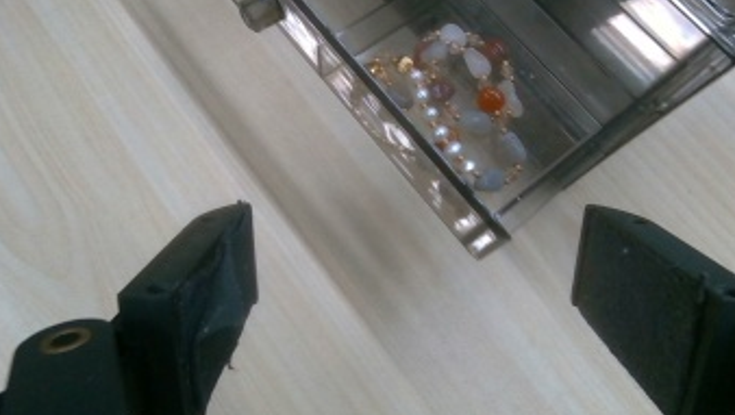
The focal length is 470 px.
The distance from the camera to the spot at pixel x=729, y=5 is 136 mm.
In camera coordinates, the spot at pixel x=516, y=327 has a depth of 204 mm.
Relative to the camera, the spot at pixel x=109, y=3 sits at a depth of 235 mm.
